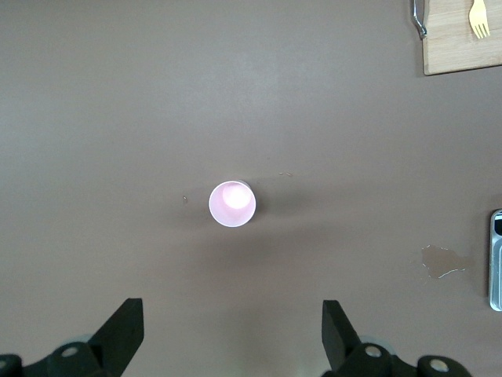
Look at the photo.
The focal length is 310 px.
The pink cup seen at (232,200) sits 56.8 centimeters from the camera.
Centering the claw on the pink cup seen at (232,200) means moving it 2.9 centimeters to the left and 1.1 centimeters up.
